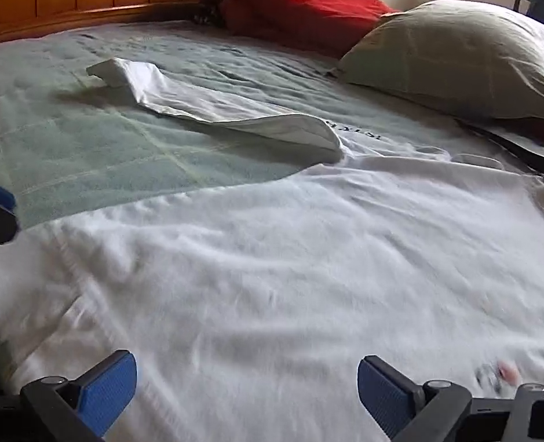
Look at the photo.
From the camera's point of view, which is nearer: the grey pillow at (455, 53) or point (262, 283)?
Point (262, 283).

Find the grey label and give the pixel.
I can't tell, because I don't see any grey label.

